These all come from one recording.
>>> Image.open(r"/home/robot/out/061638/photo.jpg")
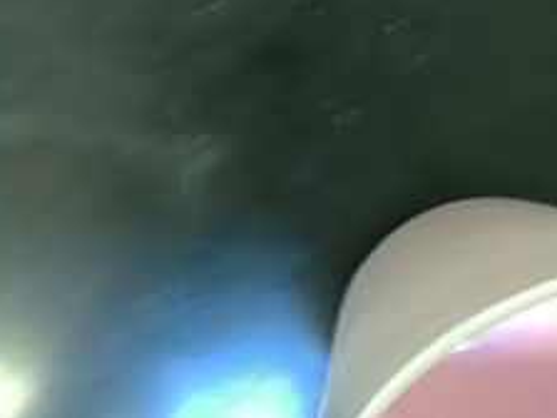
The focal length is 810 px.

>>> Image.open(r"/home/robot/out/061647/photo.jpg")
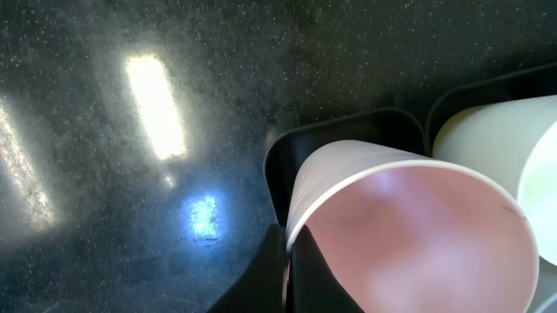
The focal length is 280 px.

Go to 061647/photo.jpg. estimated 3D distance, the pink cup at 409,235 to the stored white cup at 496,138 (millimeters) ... 65
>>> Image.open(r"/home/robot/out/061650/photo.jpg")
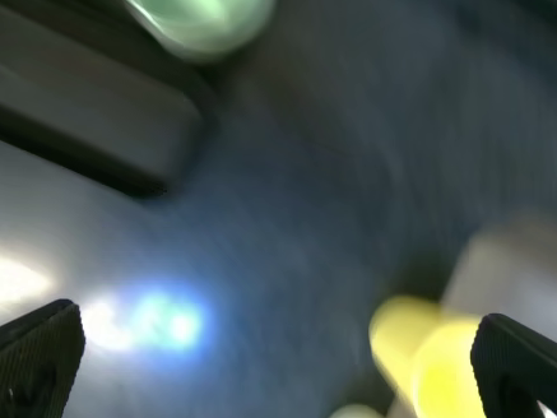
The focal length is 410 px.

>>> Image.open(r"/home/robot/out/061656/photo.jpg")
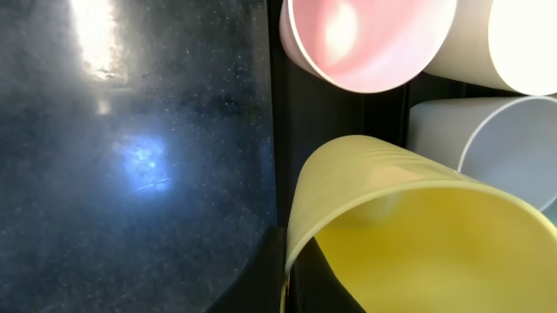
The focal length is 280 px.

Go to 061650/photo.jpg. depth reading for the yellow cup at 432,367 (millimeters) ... 264
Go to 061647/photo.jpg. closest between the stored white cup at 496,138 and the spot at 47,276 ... stored white cup at 496,138
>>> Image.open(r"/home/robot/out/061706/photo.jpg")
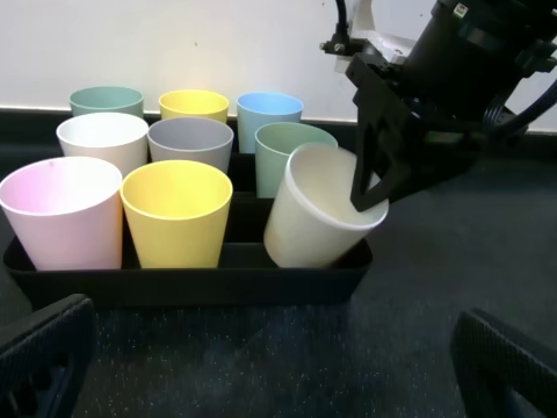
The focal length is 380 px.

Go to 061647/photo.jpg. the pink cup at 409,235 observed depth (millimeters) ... 126
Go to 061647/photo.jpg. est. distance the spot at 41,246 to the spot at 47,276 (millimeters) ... 24
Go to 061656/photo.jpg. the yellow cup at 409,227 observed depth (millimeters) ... 122
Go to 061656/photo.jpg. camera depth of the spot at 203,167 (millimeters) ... 209
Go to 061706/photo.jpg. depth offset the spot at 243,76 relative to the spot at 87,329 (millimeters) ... 358
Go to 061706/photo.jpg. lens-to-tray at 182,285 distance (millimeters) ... 261
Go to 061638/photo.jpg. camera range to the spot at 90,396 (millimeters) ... 163
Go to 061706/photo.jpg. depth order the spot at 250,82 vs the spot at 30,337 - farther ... spot at 250,82
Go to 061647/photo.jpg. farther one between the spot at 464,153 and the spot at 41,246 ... spot at 41,246
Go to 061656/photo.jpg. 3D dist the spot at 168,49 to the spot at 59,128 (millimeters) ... 90
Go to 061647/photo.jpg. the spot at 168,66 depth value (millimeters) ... 183
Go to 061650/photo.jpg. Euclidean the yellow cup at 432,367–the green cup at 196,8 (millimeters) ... 289
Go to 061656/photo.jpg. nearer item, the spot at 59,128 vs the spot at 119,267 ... spot at 59,128
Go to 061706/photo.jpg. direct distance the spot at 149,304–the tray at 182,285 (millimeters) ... 34
